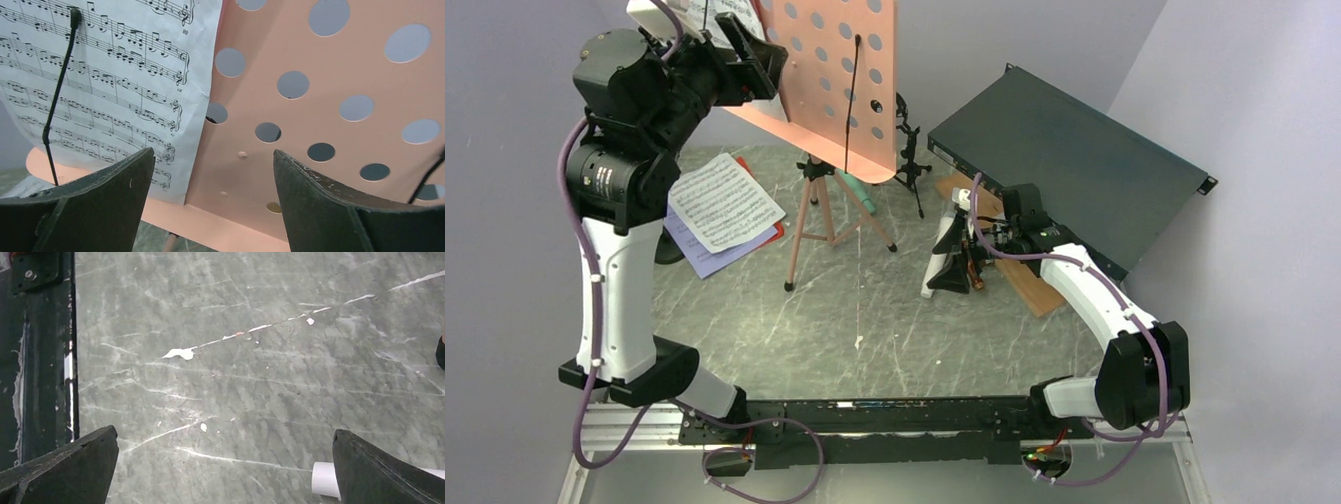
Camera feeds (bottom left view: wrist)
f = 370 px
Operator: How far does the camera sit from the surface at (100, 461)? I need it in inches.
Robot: Approximately 5.2 in.
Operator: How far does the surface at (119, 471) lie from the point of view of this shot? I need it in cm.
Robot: Approximately 35.9 cm.
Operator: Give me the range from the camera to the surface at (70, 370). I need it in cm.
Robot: Approximately 41.9 cm.
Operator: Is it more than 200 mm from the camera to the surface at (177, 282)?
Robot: Yes.
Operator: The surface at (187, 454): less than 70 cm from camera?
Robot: Yes.
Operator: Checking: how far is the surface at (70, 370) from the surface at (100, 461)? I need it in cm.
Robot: Approximately 31.6 cm.
